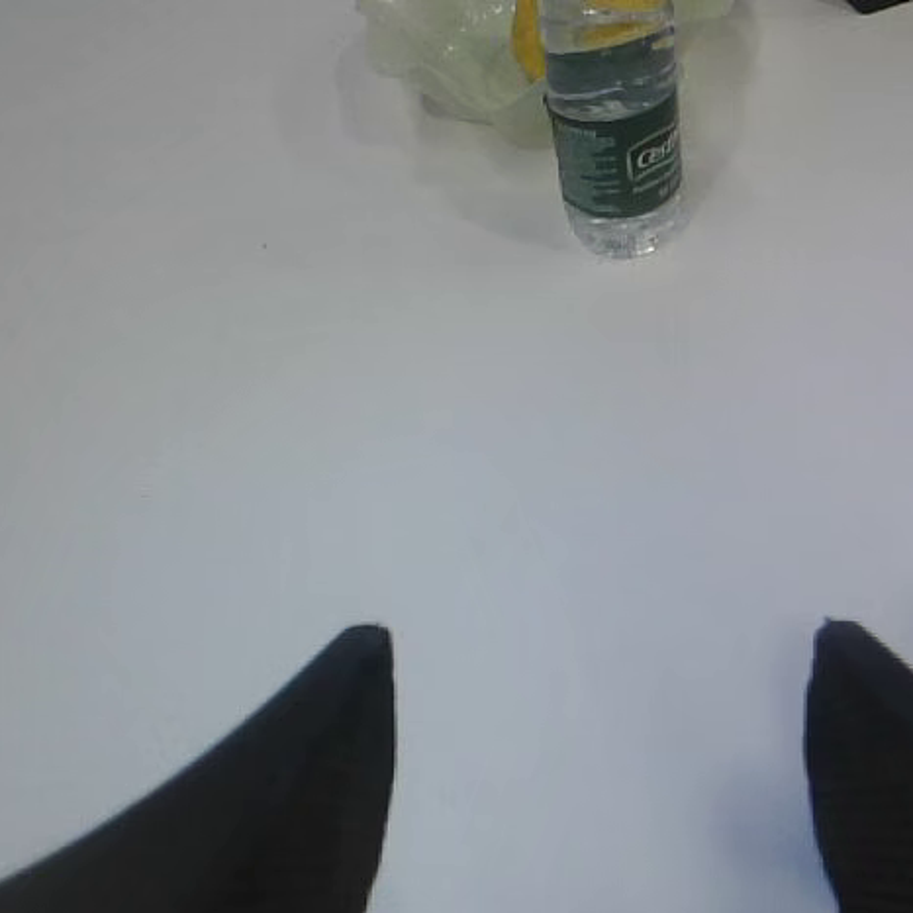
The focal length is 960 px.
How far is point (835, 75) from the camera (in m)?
0.56
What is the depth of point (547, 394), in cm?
44.0
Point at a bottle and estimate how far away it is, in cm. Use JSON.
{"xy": [608, 48], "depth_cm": 39.9}
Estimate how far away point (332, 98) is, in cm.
60.8
